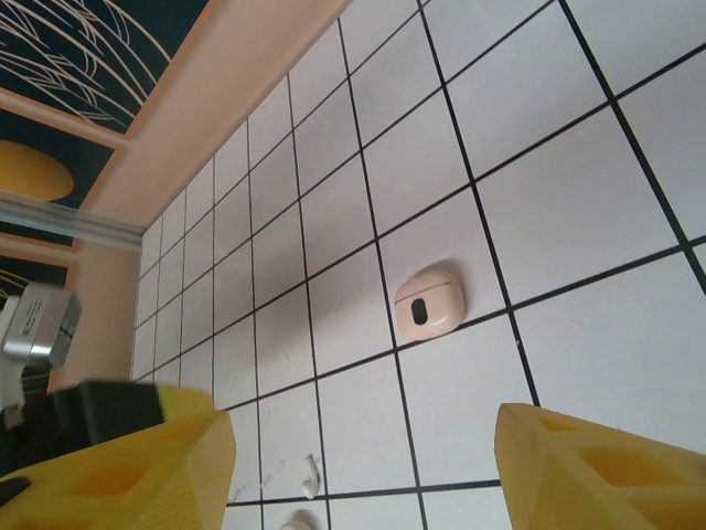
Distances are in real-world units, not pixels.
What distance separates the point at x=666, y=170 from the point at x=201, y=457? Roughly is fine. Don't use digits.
twenty-seven centimetres
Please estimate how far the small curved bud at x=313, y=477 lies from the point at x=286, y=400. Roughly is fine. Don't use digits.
eight centimetres
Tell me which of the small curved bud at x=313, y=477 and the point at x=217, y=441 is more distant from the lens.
the small curved bud at x=313, y=477
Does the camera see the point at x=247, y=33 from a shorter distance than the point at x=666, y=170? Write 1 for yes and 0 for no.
0
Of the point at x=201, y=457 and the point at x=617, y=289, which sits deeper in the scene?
the point at x=617, y=289
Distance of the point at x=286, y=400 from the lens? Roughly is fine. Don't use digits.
forty-three centimetres
